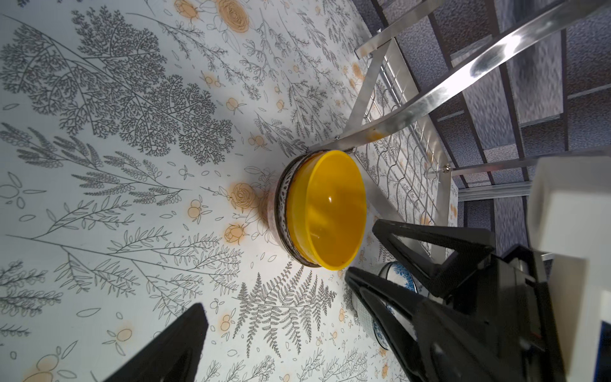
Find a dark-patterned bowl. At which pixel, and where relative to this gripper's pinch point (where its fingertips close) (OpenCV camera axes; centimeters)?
(285,198), offset (-2.2, -4.3, 10.8)

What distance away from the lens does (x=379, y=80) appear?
19.50 inches

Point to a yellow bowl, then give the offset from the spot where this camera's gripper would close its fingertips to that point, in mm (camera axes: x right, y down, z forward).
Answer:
(330, 208), offset (27, -29, 165)

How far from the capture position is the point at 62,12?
0.159 meters

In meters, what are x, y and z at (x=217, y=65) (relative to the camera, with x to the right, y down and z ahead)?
(-0.100, -0.127, 0.235)

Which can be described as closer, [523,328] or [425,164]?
[523,328]

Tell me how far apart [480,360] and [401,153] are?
0.523 meters

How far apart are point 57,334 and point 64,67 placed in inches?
6.85

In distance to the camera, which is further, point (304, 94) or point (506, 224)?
point (506, 224)

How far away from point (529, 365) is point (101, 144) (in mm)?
293

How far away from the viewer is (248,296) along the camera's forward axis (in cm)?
23.2

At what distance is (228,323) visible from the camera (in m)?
0.215

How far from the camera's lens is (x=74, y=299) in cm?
14.8

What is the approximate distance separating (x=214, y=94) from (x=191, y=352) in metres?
0.219

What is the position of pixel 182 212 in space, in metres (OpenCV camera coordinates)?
(-0.116, 0.020, 0.198)

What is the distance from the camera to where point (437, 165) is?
0.587m

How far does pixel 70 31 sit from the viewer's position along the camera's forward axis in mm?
160

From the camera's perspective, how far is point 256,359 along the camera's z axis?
23.0cm

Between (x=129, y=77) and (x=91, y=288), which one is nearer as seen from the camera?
(x=91, y=288)
